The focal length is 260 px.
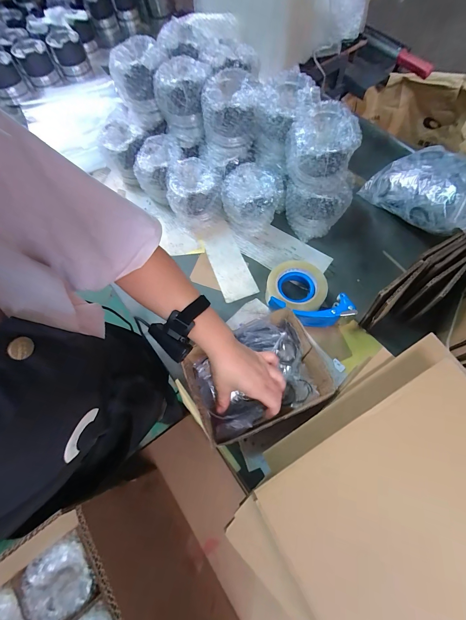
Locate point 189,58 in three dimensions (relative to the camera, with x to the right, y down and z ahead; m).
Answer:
(-0.091, -0.522, 0.546)

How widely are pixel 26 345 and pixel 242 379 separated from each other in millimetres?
268

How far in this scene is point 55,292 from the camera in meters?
0.220

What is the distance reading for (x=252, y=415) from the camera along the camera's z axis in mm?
412

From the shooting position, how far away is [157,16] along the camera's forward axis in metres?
1.068

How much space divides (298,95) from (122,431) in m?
0.687

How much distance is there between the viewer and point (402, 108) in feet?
3.714

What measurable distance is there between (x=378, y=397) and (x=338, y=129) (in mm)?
442

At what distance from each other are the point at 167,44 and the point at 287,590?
962mm

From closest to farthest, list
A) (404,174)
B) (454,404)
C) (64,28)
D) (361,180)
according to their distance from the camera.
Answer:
1. (454,404)
2. (404,174)
3. (361,180)
4. (64,28)

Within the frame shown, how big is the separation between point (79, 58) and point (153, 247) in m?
0.964

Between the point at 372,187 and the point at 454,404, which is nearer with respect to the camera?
the point at 454,404

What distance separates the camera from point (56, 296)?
8.73 inches

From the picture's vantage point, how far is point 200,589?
1.433 feet

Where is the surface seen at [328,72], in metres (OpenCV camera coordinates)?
(0.353, -0.883, 0.979)

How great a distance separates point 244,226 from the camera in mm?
599

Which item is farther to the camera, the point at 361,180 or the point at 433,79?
the point at 433,79

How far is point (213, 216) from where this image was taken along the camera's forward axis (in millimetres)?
615

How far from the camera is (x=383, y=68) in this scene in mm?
984

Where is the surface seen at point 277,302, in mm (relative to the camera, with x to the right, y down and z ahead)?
(83, -14, 497)

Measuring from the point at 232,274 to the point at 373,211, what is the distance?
0.387 m

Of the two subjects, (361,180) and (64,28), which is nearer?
(361,180)

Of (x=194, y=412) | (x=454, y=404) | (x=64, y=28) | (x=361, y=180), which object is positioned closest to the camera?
(x=454, y=404)
